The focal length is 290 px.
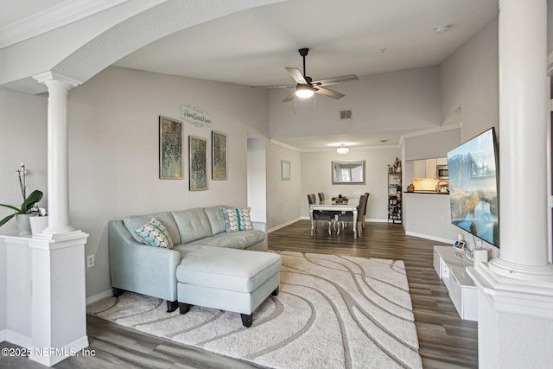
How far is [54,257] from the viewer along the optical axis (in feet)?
6.73

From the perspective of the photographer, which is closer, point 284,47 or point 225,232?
point 284,47

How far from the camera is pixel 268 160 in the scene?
701 cm

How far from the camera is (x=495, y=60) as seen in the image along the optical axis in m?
3.20

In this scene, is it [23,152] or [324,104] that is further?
[324,104]

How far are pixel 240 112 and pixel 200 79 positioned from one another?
1238mm

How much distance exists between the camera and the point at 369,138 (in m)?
7.27

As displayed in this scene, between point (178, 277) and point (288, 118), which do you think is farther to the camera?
point (288, 118)

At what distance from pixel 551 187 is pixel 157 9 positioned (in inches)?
129

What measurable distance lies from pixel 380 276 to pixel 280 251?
1980 mm

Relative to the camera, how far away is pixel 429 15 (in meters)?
3.24

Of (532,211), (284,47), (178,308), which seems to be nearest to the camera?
(532,211)

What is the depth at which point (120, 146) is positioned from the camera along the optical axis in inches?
131

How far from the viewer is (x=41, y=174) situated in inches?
102

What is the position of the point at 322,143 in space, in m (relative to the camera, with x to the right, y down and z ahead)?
(1.29, -1.15, 7.98)

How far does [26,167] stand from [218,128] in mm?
2958

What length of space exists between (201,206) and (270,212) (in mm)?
2694

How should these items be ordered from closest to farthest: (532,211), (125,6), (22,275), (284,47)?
1. (532,211)
2. (125,6)
3. (22,275)
4. (284,47)

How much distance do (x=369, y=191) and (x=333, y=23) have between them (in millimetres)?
6686

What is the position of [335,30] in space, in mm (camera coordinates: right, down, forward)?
(704, -1830, 3412)

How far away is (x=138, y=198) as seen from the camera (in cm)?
354

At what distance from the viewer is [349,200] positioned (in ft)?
25.8

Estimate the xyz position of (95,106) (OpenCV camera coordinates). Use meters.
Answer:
(-1.93, -0.83, 3.06)
